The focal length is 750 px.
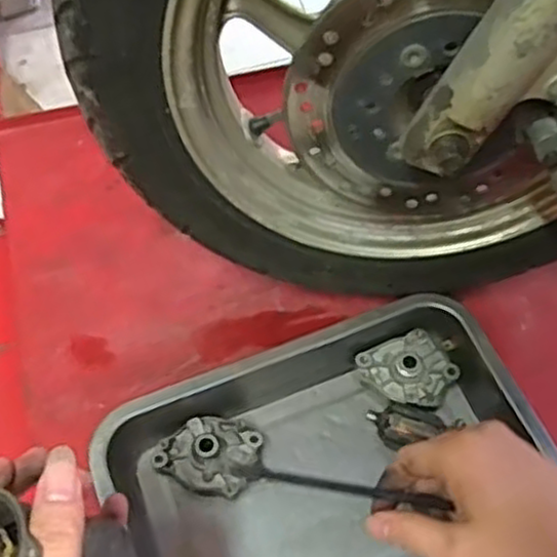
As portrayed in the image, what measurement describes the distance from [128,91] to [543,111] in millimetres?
244

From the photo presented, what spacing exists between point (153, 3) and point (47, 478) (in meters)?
0.257

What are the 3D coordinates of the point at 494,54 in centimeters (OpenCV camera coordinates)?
(10.9, -11.3, 37.9)

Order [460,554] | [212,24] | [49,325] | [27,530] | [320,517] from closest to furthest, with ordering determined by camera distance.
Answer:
1. [27,530]
2. [460,554]
3. [212,24]
4. [320,517]
5. [49,325]

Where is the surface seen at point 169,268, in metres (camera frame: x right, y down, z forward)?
(-0.095, -0.009, 0.673)

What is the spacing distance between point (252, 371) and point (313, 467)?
0.088 m

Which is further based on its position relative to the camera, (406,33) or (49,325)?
(49,325)

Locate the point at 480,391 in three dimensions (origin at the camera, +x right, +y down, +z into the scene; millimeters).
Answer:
(159, 89, 582)

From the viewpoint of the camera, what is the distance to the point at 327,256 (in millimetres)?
589

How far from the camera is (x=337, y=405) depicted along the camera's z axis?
0.597m

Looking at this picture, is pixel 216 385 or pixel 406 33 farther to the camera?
pixel 216 385

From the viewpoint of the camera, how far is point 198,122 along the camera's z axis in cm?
49.4

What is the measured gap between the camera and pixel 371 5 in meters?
0.408

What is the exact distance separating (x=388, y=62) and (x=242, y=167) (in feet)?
0.473

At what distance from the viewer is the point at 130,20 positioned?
16.91 inches

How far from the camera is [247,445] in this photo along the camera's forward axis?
1.830 ft

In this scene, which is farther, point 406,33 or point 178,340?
point 178,340

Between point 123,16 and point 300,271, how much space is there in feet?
0.785

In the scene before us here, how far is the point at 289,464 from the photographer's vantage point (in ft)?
1.884

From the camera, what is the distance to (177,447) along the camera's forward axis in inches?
22.02

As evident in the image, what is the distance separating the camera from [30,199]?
0.720m

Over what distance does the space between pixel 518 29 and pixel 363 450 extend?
0.336m

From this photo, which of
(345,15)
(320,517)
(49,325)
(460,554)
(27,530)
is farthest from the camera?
(49,325)
